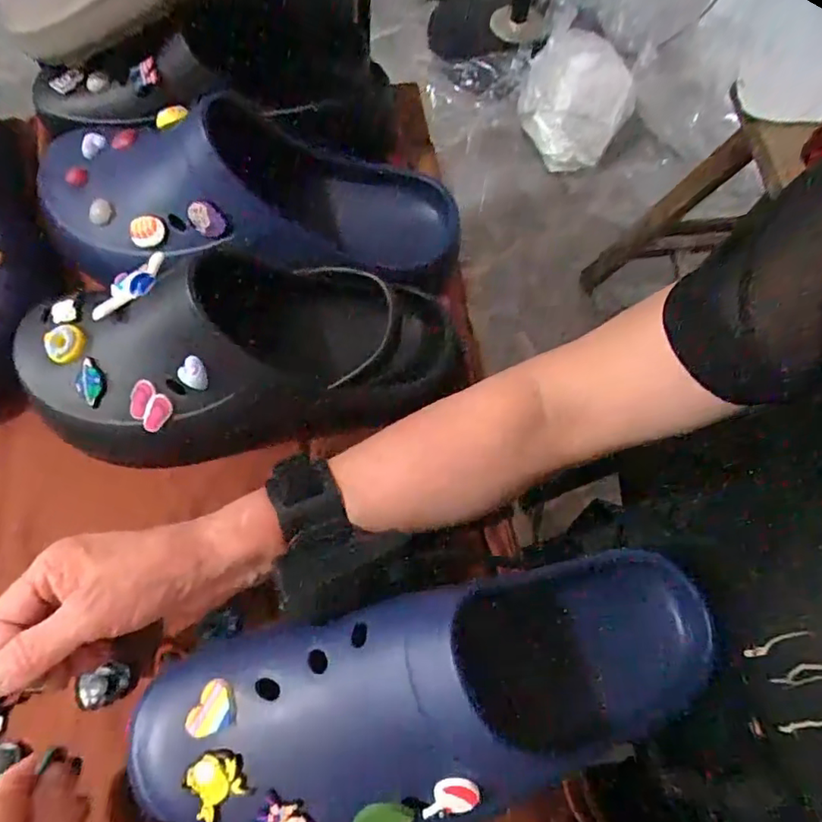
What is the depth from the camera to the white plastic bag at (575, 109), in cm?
119.0
